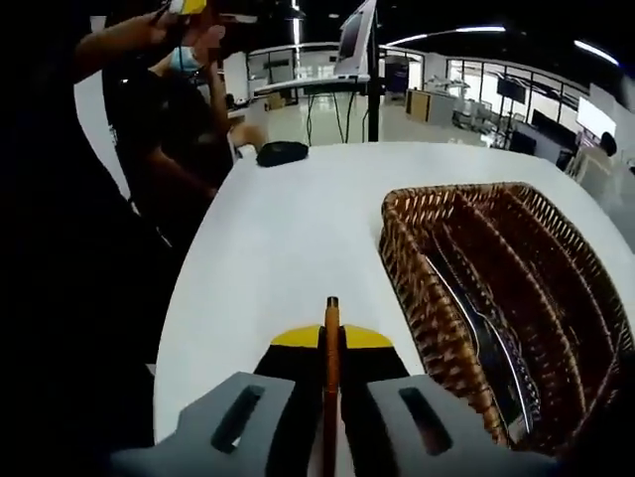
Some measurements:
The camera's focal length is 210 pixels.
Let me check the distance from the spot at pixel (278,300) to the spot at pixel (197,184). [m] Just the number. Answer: 0.629
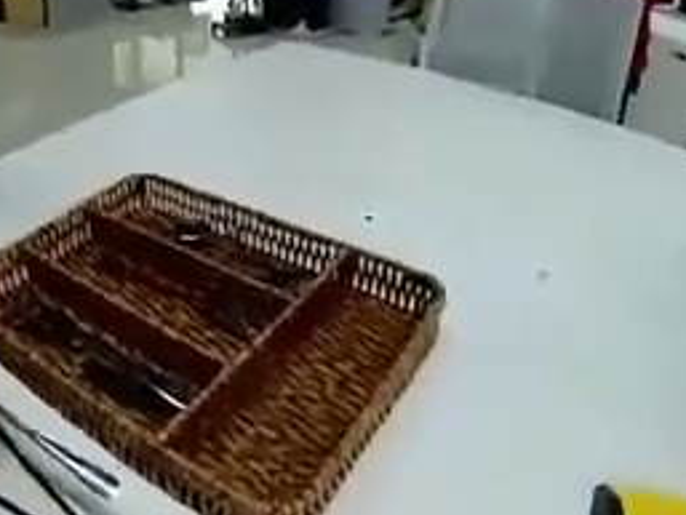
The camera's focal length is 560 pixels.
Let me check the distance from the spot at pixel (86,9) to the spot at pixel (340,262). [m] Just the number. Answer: 5.125
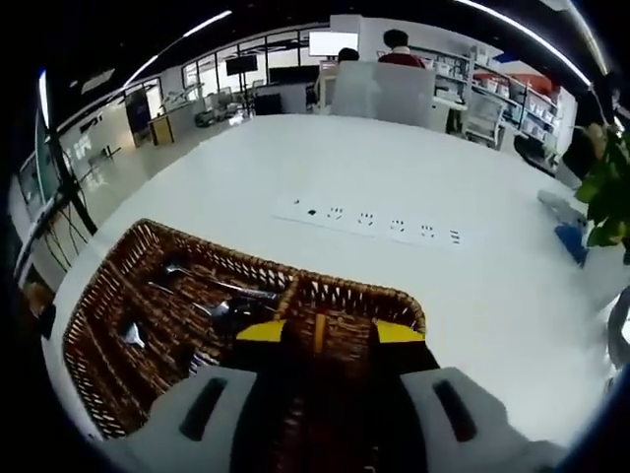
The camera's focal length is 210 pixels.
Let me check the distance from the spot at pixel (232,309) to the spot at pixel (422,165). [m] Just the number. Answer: 0.435
